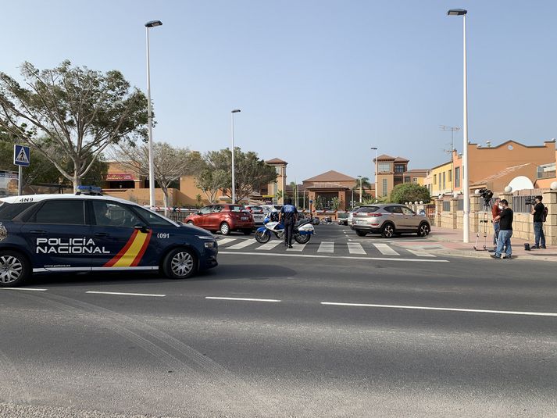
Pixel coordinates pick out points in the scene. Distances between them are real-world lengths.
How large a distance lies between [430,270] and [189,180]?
59.2 m

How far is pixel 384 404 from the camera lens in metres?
3.63

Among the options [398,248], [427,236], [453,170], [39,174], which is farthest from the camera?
[453,170]

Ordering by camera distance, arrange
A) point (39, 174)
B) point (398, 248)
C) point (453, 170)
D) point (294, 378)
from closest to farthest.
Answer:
1. point (294, 378)
2. point (398, 248)
3. point (39, 174)
4. point (453, 170)

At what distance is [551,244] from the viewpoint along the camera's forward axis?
57.7 feet

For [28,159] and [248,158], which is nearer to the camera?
[28,159]

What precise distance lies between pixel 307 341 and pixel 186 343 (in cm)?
132

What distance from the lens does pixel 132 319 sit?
6043mm

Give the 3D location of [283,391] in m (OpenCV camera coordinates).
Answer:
(0.04, 1.50, 3.84)

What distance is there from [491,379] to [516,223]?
1849cm

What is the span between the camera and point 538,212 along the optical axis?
1572 cm

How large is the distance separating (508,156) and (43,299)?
50146 mm

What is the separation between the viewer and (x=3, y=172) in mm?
19844

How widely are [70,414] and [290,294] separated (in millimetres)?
4759

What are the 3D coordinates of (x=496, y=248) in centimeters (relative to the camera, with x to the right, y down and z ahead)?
(667, 119, 1433)

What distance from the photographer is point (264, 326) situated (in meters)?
5.81

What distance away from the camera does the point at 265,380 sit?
4.07 metres

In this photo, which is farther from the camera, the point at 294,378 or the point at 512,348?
the point at 512,348

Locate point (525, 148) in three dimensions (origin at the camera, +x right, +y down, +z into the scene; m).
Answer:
(25.66, -6.33, 48.69)

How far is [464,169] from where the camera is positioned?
19422 mm

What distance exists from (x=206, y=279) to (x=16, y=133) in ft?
73.0

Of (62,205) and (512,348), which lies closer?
(512,348)

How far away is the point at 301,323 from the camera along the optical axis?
594 centimetres
